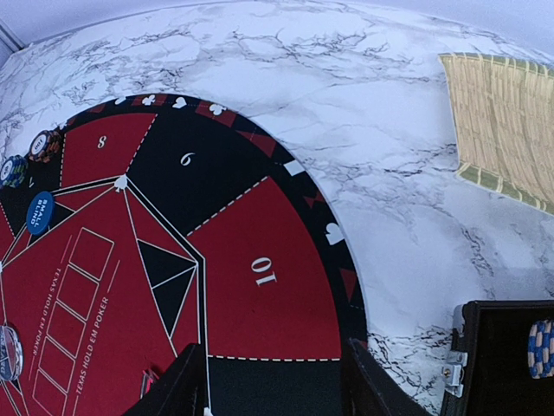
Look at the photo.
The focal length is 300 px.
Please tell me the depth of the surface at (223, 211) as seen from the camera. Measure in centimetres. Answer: Estimated at 22.0 centimetres.
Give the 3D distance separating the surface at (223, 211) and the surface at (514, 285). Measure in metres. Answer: I'd say 0.228 metres.
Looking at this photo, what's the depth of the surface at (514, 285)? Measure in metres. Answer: Approximately 0.163 metres.
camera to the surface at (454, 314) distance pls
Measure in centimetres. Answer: That's 16.3 centimetres.
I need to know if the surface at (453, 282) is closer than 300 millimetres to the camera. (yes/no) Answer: Yes
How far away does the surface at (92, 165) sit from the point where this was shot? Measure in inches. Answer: 10.4 inches.
